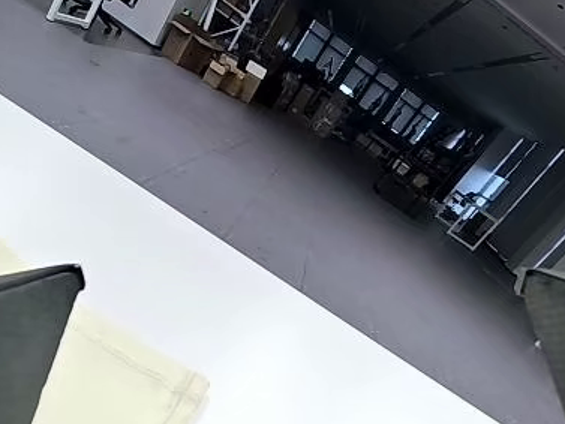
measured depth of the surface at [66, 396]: 221 millimetres
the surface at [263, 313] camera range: 376 millimetres
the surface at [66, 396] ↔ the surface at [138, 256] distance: 141 millimetres
